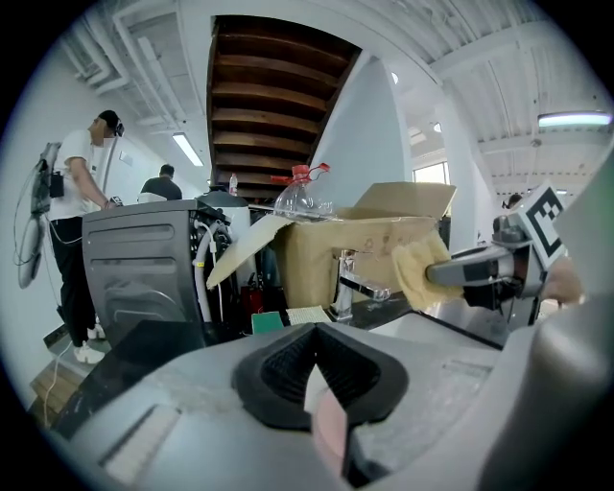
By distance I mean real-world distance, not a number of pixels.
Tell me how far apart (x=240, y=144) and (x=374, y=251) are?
5.921ft

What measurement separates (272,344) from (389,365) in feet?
0.193

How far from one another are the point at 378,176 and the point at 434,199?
0.476 metres

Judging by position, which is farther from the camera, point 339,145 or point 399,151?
point 339,145

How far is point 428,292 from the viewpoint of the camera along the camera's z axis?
0.156m

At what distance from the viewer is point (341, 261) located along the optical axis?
0.309 meters

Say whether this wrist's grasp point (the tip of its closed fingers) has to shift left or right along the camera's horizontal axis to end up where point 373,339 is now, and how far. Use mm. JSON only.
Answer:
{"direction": "right", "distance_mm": 29}

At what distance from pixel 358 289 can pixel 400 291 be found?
35.2 cm

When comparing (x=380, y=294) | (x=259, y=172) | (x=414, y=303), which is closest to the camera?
(x=414, y=303)

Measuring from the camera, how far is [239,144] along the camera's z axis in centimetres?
132.5

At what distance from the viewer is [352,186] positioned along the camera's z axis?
1151mm

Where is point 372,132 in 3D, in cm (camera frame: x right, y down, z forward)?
(46.8, -87.7, 86.9)

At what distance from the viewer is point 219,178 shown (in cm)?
166.3

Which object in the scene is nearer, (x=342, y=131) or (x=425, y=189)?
(x=425, y=189)

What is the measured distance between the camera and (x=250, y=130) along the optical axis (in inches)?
50.63

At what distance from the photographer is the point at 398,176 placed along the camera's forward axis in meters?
0.748

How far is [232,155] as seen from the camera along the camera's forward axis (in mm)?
1493

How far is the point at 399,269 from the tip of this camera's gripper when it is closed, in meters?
0.124

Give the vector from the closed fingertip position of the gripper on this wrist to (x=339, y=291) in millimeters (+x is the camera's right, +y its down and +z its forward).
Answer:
(57, 43, 209)

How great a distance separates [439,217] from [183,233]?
87.7 cm

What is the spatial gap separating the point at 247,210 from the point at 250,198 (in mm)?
1081

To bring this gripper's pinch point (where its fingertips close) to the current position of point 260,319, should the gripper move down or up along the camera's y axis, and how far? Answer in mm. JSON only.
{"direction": "down", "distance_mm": 92}

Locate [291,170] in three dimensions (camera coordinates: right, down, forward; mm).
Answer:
(-255, -1037, 1755)

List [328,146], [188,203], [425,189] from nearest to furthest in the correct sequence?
[188,203]
[425,189]
[328,146]

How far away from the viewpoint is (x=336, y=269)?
1.068 ft

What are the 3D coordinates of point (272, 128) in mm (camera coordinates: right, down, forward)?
(-405, -1304, 1266)

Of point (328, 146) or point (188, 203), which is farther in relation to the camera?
point (328, 146)
